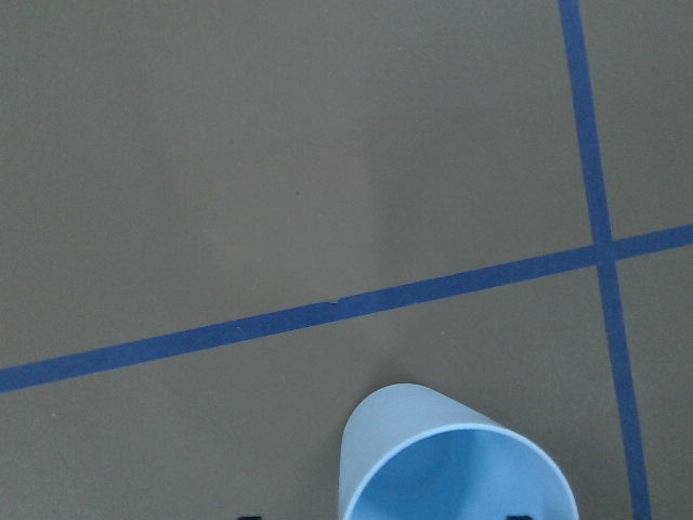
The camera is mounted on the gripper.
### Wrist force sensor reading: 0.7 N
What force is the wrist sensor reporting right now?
The wrist force sensor is reporting 0.7 N.

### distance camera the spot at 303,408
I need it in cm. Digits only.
23.0

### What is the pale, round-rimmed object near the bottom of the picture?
A plastic cup

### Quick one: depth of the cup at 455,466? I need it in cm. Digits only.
22.7

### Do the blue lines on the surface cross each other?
Yes, two blue lines cross on the right side of the photo.

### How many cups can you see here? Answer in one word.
One

